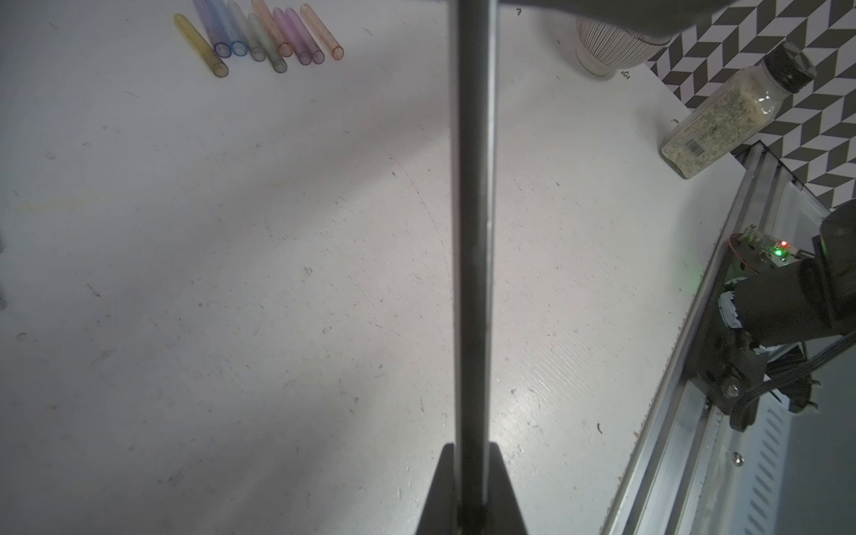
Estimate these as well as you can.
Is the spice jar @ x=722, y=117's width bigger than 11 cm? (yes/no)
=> no
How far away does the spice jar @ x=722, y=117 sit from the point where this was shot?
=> 30.7 cm
